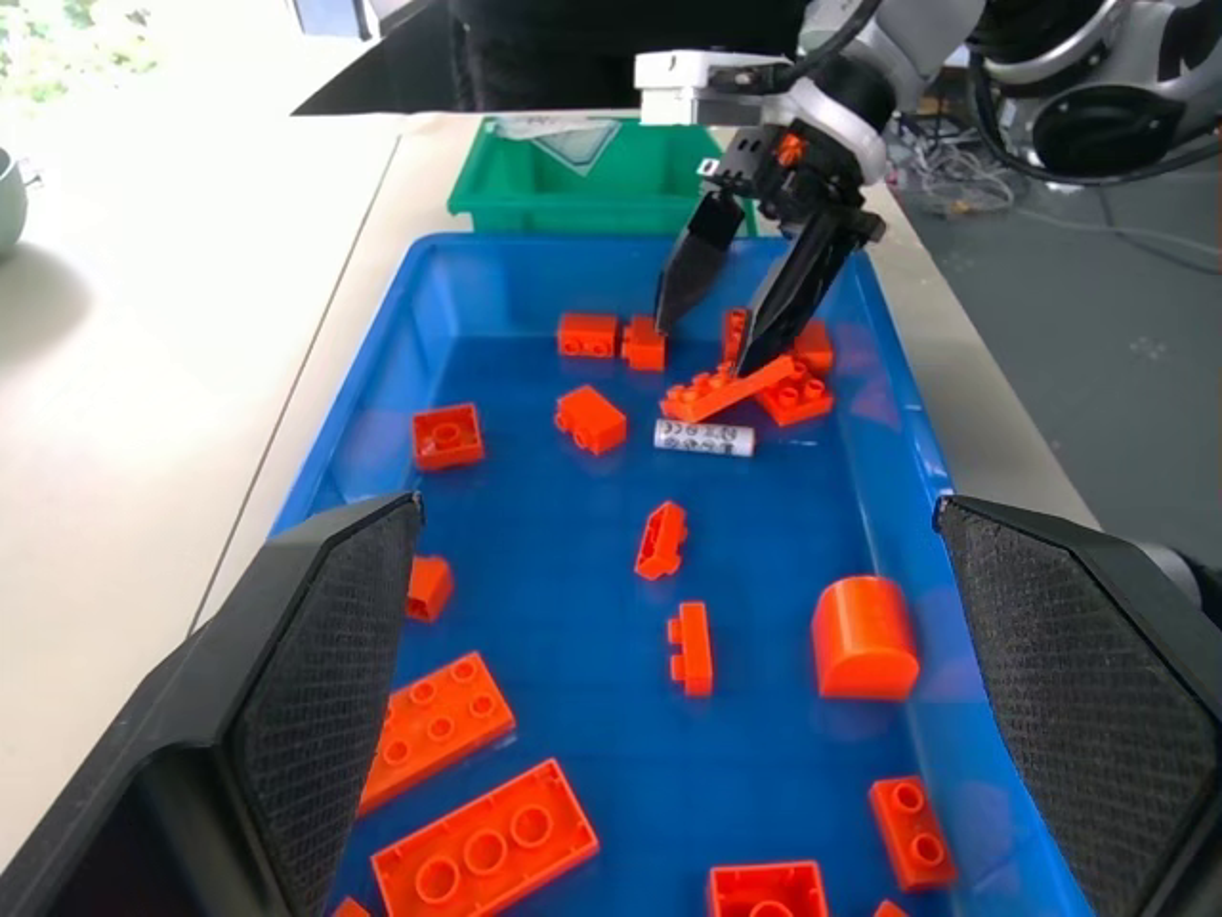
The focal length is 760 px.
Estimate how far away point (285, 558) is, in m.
0.073
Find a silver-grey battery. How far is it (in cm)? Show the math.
Pixel: (684, 438)
Edges: (655, 433), (755, 443)
Apparent size = √((755 − 655)² + (443 − 433)²) = 100 px
Real size ≈ 4.5 cm
Depth = focal length × real size ÷ apparent size = 760 × 4.5 ÷ 100 = 34.2 cm
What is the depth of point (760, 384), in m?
0.344
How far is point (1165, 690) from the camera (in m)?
0.062
